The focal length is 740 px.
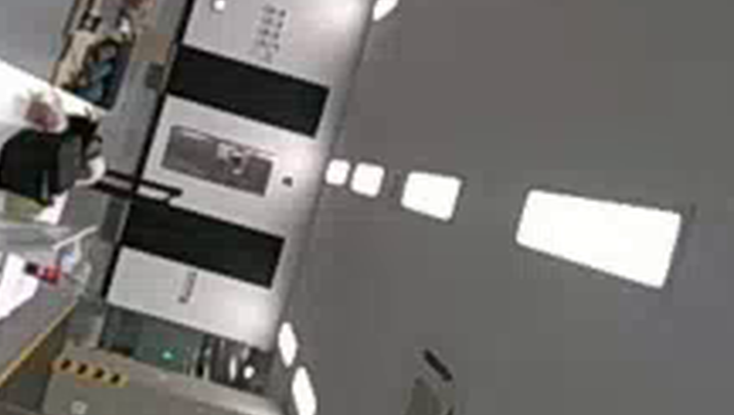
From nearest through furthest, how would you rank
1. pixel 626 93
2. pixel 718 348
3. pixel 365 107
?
1. pixel 718 348
2. pixel 626 93
3. pixel 365 107

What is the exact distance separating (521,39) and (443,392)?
2.11m

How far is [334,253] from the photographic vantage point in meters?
7.88

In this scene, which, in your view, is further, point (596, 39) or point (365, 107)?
point (365, 107)

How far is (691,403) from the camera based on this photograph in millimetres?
2472

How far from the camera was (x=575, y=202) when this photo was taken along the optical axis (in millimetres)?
3441

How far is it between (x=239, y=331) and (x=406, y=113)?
4246mm

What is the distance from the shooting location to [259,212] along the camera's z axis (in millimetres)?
9499

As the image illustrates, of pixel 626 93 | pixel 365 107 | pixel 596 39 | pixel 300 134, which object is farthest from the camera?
pixel 300 134

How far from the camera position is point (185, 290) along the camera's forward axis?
9352 millimetres

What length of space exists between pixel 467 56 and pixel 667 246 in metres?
2.96

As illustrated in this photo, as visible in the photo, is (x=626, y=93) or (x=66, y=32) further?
(x=66, y=32)

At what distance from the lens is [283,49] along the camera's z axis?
371.14 inches

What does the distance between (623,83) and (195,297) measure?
7118 mm

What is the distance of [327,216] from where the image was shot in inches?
347.83

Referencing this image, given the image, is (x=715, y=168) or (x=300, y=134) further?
(x=300, y=134)

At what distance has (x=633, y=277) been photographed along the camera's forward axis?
2.90 metres

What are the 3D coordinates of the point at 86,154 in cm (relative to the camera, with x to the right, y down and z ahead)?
(-71.6, -13.2, 179.4)

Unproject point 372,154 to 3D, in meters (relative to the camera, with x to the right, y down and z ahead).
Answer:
(0.025, -0.541, 7.505)

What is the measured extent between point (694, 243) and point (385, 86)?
5400 mm

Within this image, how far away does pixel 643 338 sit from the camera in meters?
2.76

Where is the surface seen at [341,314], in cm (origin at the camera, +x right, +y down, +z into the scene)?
(-26.0, 96.2, 684.5)

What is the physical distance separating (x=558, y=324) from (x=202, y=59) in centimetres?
700.6
